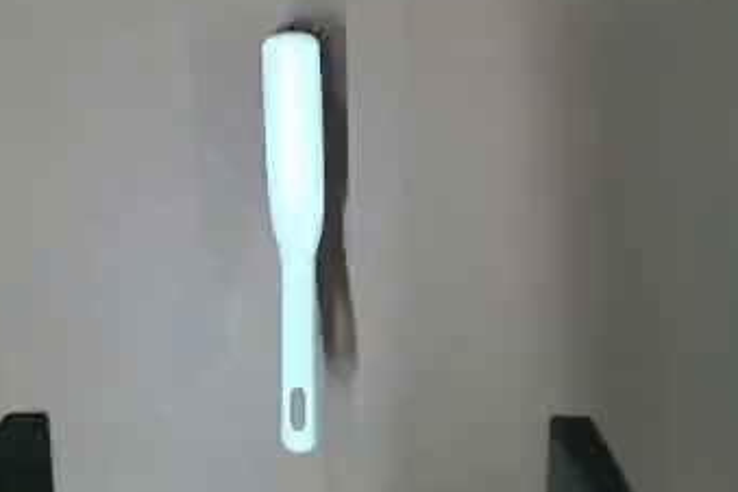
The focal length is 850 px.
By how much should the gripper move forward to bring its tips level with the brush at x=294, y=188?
16.0 inches
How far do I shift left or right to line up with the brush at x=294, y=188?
1.4 inches to the left
